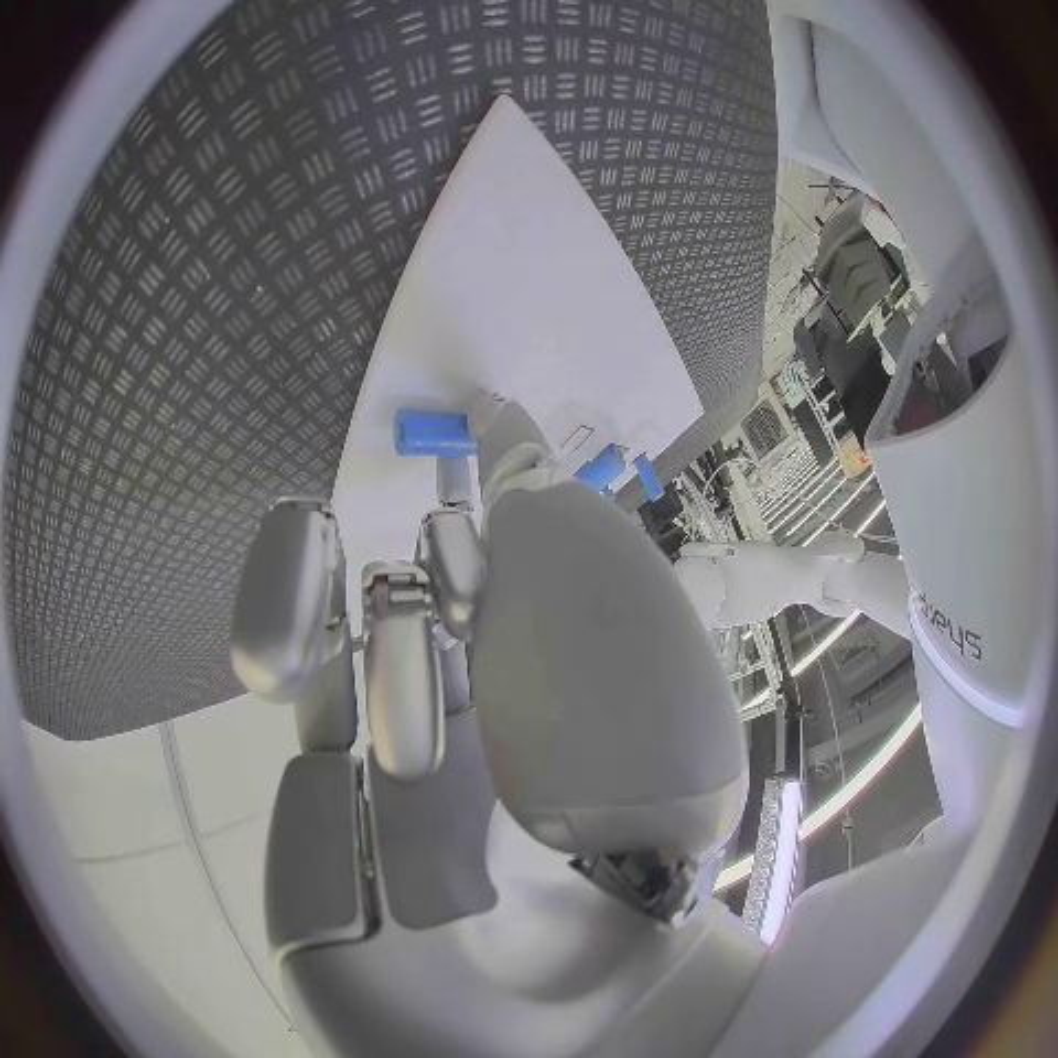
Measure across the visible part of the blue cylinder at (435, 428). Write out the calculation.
Actual size ≈ 1.7 cm
Edges: (435, 413), (435, 455)
Size in pixels = 455 - 413 = 42 px
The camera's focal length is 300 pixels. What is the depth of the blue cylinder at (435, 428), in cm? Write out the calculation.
Depth = focal length · actual size / size in pixels = 300 · 1.7 / 42 = 12.1 cm
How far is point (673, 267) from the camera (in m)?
0.119
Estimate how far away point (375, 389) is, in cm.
10.4
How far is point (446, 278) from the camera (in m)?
0.083
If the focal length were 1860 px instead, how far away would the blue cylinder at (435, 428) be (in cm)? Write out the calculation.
Depth = focal length · actual size / size in pixels = 1860 · 1.7 / 42 = 75.3 cm
